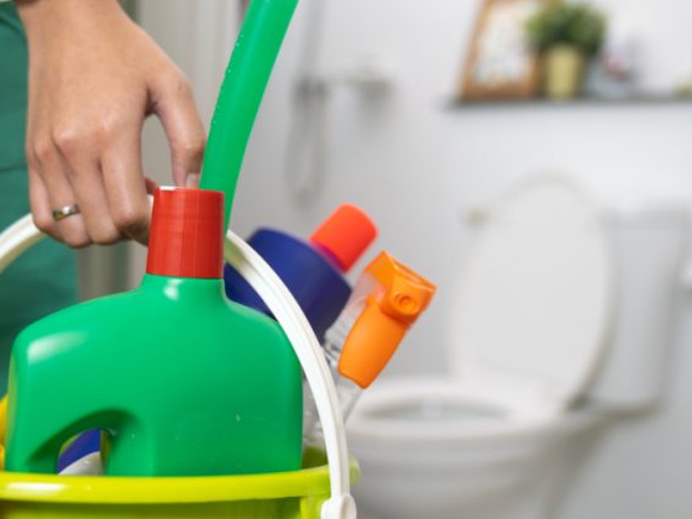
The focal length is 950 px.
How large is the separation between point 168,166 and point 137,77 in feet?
1.72

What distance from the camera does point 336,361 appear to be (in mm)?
544

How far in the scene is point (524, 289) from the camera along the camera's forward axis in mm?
1717

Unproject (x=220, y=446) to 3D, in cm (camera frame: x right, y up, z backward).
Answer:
(-5, -8, -40)

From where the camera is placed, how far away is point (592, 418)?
5.51ft

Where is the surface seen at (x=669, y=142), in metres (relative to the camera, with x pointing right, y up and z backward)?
(0.58, 0.21, -1.71)

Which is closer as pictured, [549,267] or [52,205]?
[52,205]

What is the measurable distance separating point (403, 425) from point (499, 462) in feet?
0.53

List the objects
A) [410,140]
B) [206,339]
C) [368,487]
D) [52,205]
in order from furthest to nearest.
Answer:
[410,140] > [368,487] > [52,205] > [206,339]

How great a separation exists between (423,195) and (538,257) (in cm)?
46

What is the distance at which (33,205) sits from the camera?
0.51 meters

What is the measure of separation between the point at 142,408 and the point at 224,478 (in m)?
0.04

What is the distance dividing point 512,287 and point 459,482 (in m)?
0.43

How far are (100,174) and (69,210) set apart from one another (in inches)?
1.1

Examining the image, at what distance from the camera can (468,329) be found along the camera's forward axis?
179cm

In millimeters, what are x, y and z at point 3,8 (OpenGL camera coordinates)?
(-245, 180, -674)

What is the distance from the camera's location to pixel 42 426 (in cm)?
38

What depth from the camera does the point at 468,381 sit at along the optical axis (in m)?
1.70

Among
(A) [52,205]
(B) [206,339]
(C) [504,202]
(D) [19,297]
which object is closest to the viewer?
(B) [206,339]

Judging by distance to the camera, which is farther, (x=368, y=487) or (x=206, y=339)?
(x=368, y=487)

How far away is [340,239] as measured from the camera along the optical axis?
1.84 feet

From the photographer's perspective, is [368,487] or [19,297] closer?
[19,297]

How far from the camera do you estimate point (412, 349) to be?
2160 millimetres
